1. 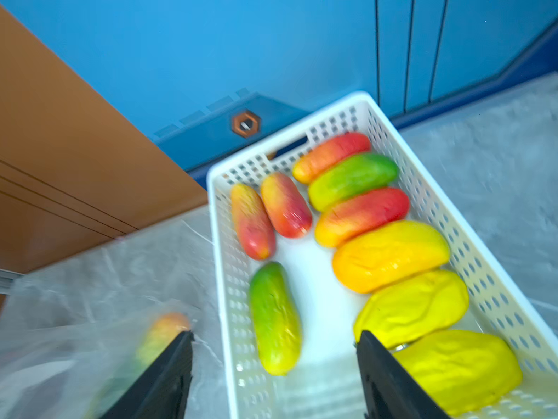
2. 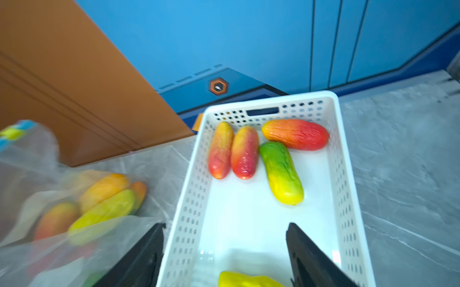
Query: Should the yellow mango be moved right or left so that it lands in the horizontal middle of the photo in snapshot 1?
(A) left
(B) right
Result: (A)
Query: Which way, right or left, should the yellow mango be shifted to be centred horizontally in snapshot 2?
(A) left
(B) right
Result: (B)
